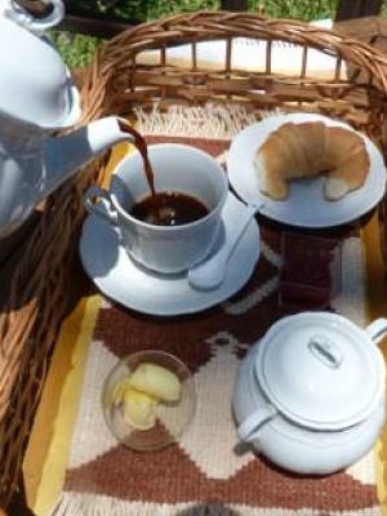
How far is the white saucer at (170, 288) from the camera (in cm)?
80.6
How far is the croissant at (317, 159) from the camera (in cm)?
89.8
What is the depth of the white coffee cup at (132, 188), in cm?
80.3
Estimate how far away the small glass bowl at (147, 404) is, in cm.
73.5
